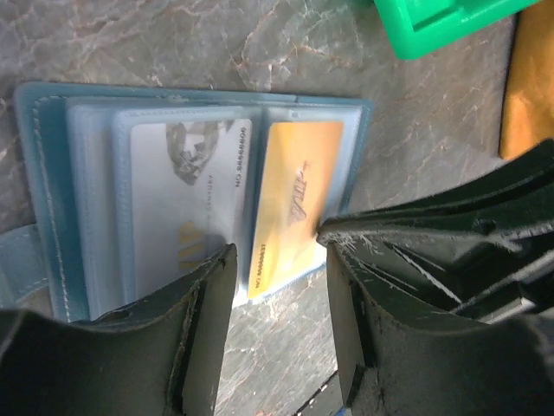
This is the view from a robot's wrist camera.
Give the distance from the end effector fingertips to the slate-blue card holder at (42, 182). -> About 3.5 in.
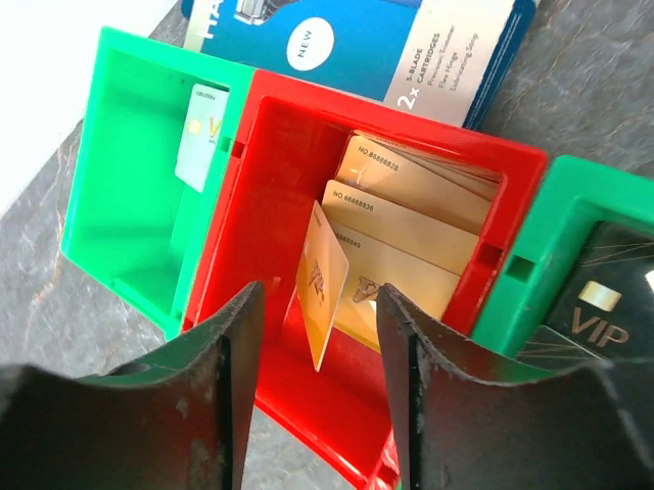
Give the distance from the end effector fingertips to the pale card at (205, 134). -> About 6.4 in.
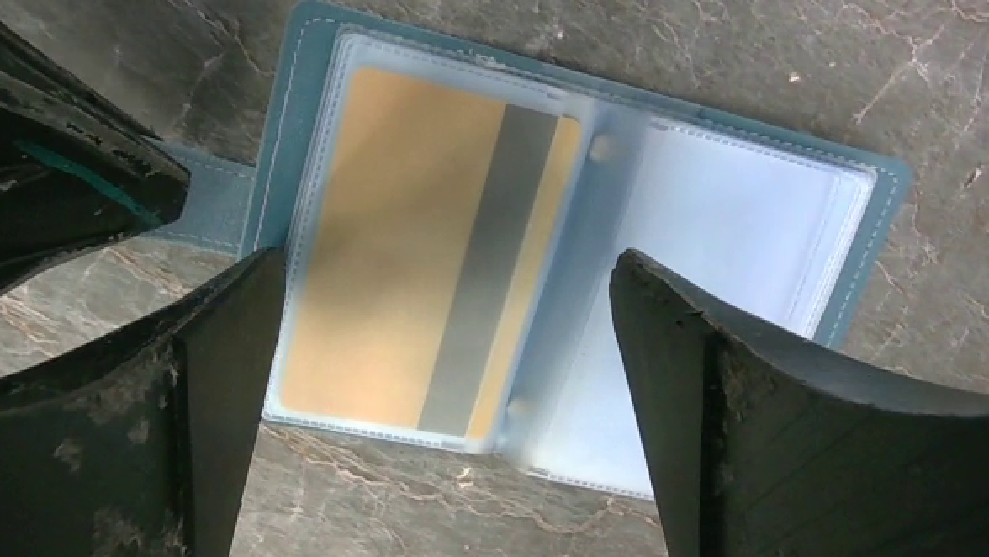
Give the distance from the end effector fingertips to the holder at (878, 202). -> About 4.8 in.
